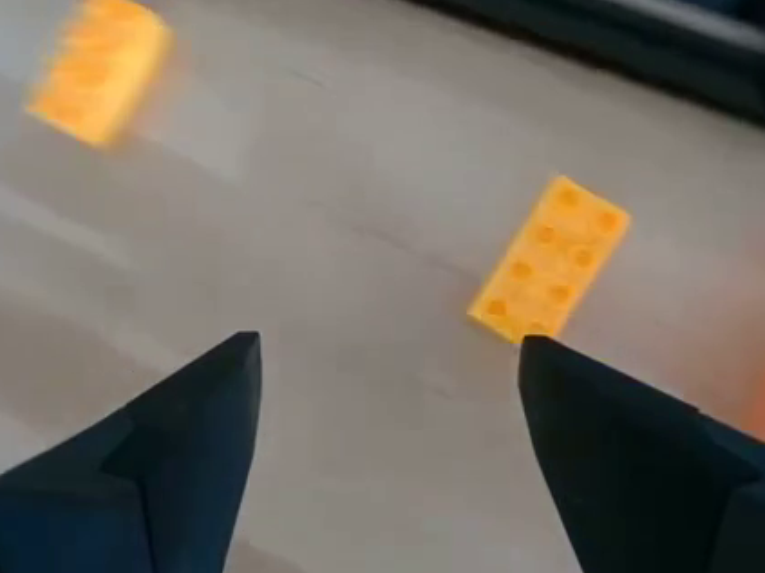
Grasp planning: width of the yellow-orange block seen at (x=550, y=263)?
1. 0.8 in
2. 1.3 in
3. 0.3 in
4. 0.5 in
2
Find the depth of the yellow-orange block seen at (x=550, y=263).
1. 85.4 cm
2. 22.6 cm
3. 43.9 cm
2
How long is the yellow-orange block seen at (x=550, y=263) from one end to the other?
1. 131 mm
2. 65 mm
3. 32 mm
2
